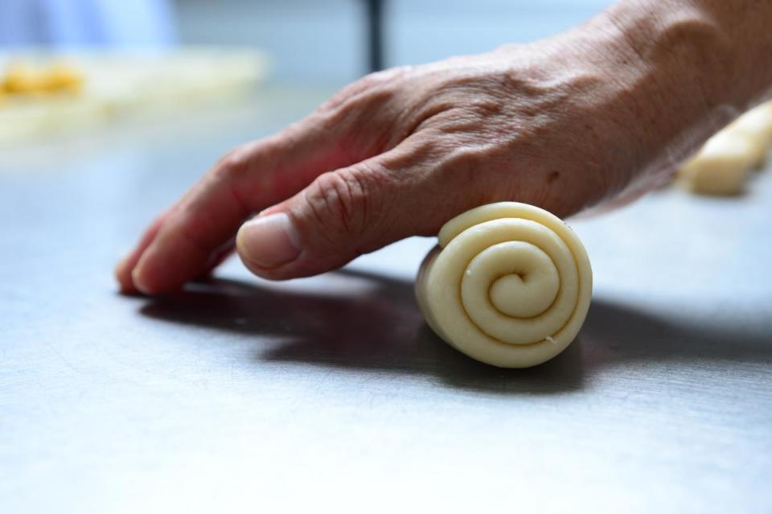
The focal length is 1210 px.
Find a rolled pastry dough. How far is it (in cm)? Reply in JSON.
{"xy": [506, 284], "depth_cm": 39.1}
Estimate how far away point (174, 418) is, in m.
0.376
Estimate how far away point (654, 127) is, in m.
0.441
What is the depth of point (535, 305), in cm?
39.3
